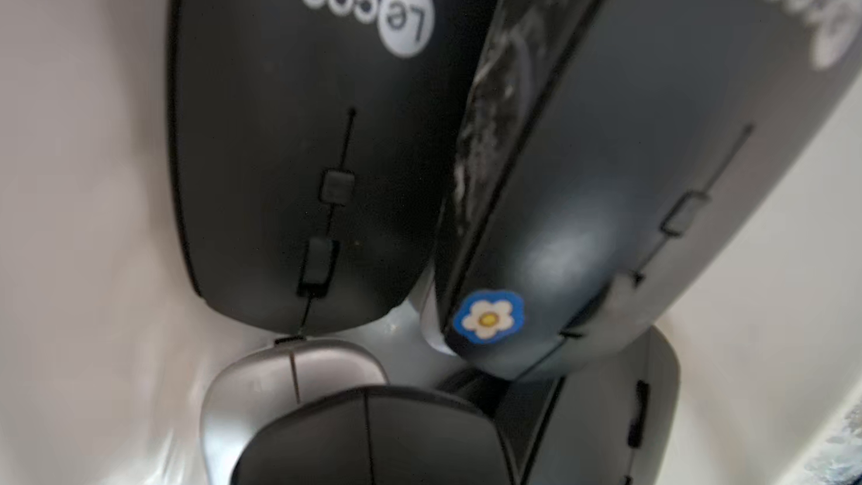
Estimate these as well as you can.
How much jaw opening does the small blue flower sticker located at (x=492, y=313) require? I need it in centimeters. about 1.3 cm
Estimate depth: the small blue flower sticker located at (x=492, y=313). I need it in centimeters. about 7.3 cm
